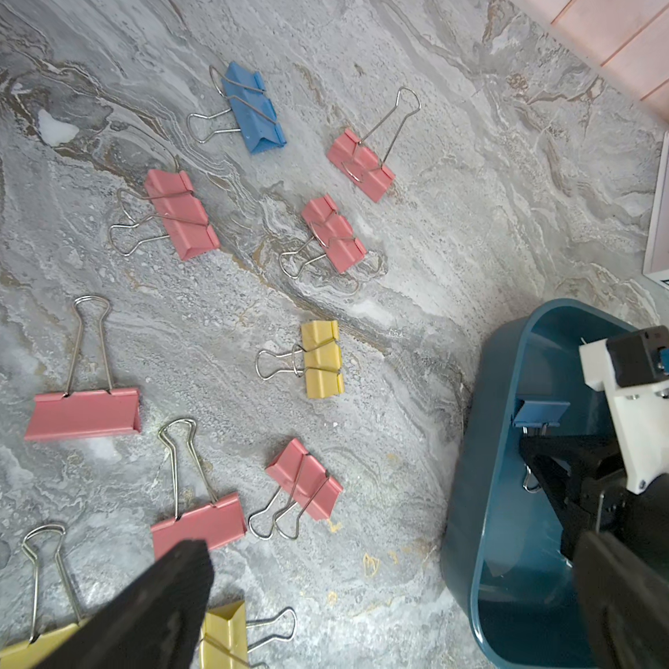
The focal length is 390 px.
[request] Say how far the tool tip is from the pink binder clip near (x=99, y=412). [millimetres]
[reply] It's 213 mm.
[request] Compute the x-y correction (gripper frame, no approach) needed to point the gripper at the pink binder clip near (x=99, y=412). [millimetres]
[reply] Move 169 mm left and 53 mm down.
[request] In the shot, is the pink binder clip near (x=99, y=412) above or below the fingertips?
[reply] In the shot, the pink binder clip near (x=99, y=412) is above the fingertips.
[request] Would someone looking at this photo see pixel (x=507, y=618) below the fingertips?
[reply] Yes.
